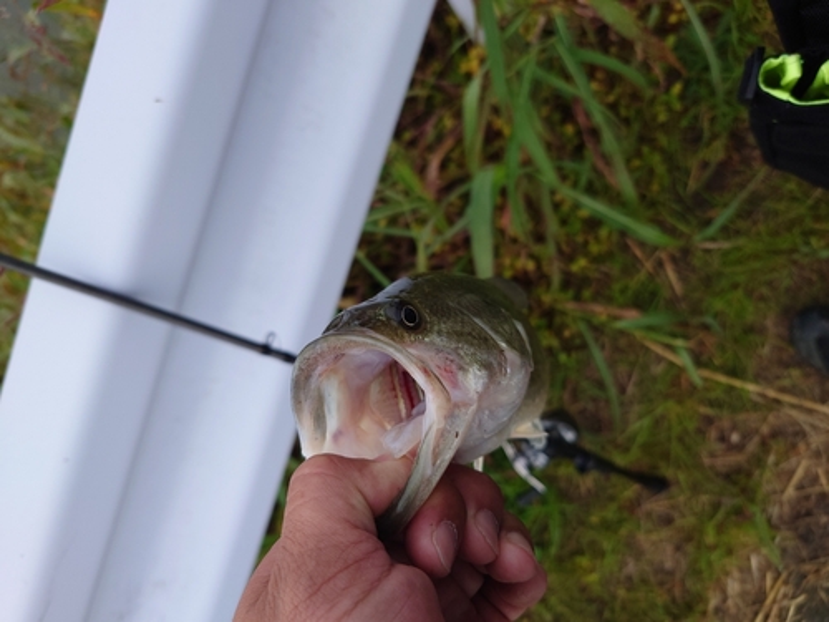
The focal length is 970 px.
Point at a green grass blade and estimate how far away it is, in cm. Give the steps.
Position in the image: (596, 111)
Endpoints: (556, 17), (634, 203)
Size in pixels = √((634 − 556)² + (203 − 17)²) = 202 px
Physical size ≈ 20.0 cm
Distance = focal length × physical size ÷ size in pixels = 970 × 20.0 ÷ 202 = 96.0 cm
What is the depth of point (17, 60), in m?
0.73
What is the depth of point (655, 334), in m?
1.04
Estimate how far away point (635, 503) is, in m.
1.06
